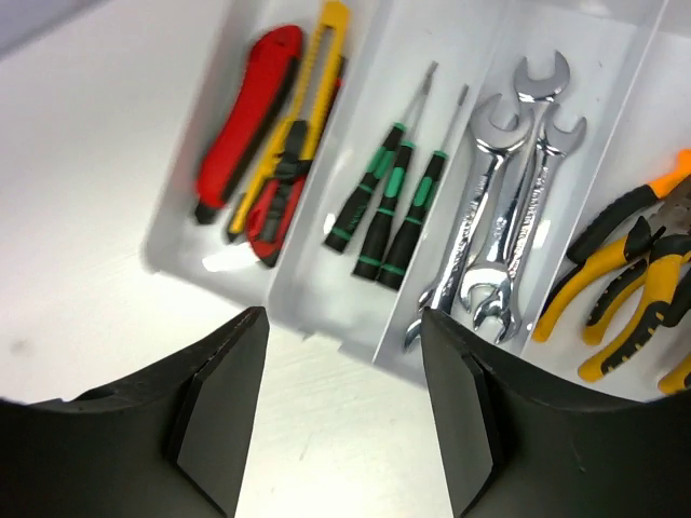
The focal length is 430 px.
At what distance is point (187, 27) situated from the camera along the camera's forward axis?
13.40 inches

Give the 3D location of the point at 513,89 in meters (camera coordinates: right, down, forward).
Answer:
(0.114, -0.112, 0.280)

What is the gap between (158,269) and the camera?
11.78 inches

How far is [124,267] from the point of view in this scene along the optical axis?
1.145 feet

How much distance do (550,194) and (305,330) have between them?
18.7cm

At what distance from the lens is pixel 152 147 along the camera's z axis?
345 mm

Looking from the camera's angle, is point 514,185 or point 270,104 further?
point 270,104

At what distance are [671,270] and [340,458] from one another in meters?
0.239

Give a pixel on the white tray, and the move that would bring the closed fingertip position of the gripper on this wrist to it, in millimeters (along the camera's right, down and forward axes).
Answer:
[324, 297], offset (-12, 8, 158)

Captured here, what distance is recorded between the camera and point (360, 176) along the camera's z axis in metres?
0.302

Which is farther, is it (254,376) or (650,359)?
(650,359)

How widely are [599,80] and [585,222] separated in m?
0.091

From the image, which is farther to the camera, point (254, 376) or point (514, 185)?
point (514, 185)

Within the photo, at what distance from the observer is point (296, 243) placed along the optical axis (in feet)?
0.987

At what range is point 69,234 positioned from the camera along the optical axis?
1.188ft

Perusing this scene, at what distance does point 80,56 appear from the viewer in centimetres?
36.4

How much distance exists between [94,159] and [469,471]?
38.0cm

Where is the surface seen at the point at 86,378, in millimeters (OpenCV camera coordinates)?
(-215, 102, 355)
